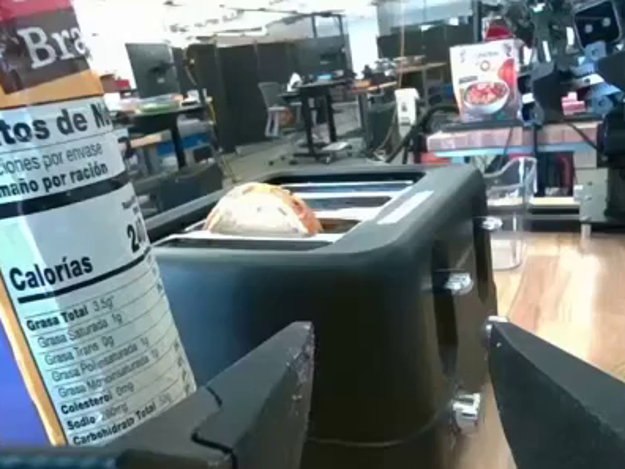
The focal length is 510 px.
Is the camera closer to the spot at pixel (x=564, y=332) than to the spot at pixel (x=164, y=398)? Answer: no
Is the camera closer to the spot at pixel (x=270, y=193) than to the spot at pixel (x=24, y=267)? Answer: no
Is the camera closer to the spot at pixel (x=496, y=373) than to the spot at pixel (x=193, y=435)? Answer: no
From the camera, how far is the spot at pixel (x=520, y=393)? Roughly is fine. Answer: It's roughly 0.09 m from the lens.
What's the straight distance from the spot at pixel (x=193, y=435) over to the spot at pixel (x=24, y=267)? Roughly is fine. Answer: Looks like 0.05 m.
